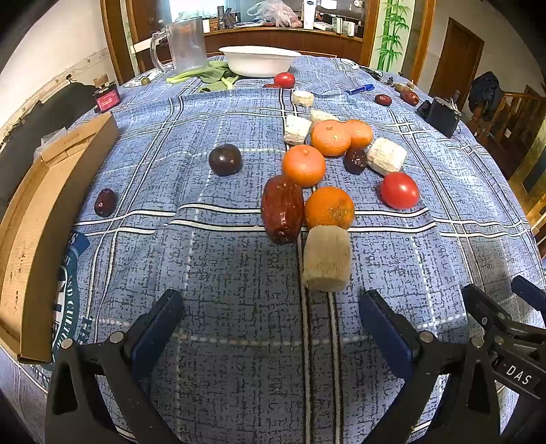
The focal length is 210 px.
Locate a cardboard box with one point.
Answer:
[41,219]

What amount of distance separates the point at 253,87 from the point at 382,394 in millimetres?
392

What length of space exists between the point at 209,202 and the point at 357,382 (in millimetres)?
150

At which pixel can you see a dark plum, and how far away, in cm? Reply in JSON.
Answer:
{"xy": [225, 160], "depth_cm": 15.6}

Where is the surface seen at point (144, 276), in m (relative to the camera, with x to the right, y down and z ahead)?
(-0.082, 0.030, 0.115)

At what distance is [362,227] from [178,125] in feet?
0.760

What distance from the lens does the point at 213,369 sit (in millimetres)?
89

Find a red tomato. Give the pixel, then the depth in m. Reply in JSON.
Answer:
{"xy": [399, 190], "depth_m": 0.130}

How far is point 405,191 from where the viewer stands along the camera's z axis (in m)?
0.129

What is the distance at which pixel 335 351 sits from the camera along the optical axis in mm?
95

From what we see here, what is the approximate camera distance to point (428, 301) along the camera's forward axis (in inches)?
4.12

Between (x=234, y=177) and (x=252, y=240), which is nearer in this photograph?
(x=252, y=240)

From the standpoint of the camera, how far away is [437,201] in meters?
0.154

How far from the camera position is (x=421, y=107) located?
0.256 m

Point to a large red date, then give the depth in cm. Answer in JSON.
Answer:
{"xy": [282, 208], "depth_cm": 12.0}

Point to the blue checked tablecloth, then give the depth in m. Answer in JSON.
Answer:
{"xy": [239, 273], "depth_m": 0.120}

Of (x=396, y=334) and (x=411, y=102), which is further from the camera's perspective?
(x=411, y=102)

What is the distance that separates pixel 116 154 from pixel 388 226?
299 mm

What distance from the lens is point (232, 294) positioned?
113 mm

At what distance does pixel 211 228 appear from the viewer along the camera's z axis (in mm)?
136

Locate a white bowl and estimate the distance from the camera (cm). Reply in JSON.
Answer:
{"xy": [259, 60], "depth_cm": 25.8}

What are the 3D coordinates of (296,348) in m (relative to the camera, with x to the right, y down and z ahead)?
(0.013, 0.062, 0.097)

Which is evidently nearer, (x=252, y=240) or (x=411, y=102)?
(x=252, y=240)
